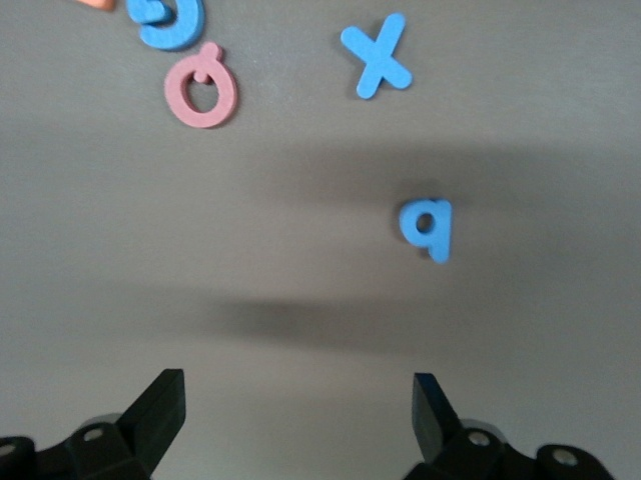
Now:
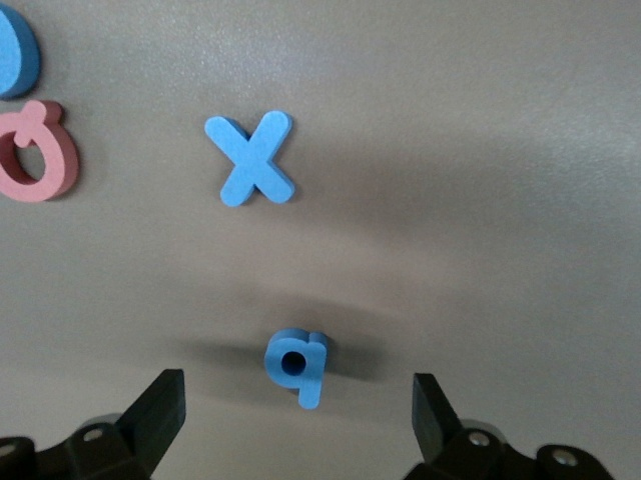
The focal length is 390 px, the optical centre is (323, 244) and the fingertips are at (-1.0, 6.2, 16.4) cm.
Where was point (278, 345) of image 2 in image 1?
[412, 209]
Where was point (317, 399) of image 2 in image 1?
[447, 253]
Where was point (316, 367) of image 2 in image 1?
[444, 225]
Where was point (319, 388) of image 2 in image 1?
[448, 243]
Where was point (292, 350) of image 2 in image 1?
[424, 211]
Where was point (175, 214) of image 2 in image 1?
[318, 116]
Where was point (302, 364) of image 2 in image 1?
[433, 223]
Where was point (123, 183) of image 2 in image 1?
[275, 99]
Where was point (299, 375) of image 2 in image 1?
[431, 233]
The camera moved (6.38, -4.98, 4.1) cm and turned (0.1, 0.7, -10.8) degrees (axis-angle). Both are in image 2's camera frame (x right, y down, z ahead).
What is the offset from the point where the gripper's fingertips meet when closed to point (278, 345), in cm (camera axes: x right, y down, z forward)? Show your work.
In image 1: (412, 209)
Lens distortion: small
With the camera's turn undone = (412, 209) rotated by (-0.1, -0.7, 10.8) degrees = (412, 227)
Shift in x = 412 - 278 = 134 px
Pixels from centre = 412 - 323 = 89 px
Depth = (focal length * move right - pixels from centre * move ahead) / shift = (390 * 6.38 - 89 * 4.1) / 134 = (2488.2 - 364.9) / 134 = 2123.3 / 134 = 15.8 cm
Right of the camera = (x - centre x) * depth / focal length = (278 - 323) * 15.8 / 390 = -1.8 cm
Down from the camera = (y - centre y) * depth / focal length = (345 - 244) * 15.8 / 390 = 4.1 cm
From the fingertips = (right, down, depth) - fingertips = (-1.8, 4.1, 15.8) - (-1.0, 6.2, 16.4) = (-0.8, -2.1, -0.6) cm
If I closed now, would that point be between the fingertips? no
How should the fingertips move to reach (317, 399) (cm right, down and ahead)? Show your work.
In image 1: (447, 253)
Lens distortion: small
With the camera's turn undone = (447, 253) rotated by (-0.1, -0.7, 10.8) degrees = (438, 276)
Shift in y = 276 - 399 = -123 px
Pixels from centre = 276 - 244 = 32 px
Depth = (focal length * move down - pixels from centre * move ahead) / shift = (390 * (-4.98) - 32 * 4.1) / (-123) = (-1942.2 - 131.2) / (-123) = -2073.4 / (-123) = 16.9 cm
Right of the camera = (x - centre x) * depth / focal length = (317 - 323) * 16.9 / 390 = -0.3 cm
Down from the camera = (y - centre y) * depth / focal length = (399 - 244) * 16.9 / 390 = 6.7 cm
From the fingertips = (right, down, depth) - fingertips = (-0.3, 6.7, 16.9) - (-1.0, 6.2, 16.4) = (0.7, 0.5, 0.5) cm
If I closed now, would that point be between the fingertips? yes
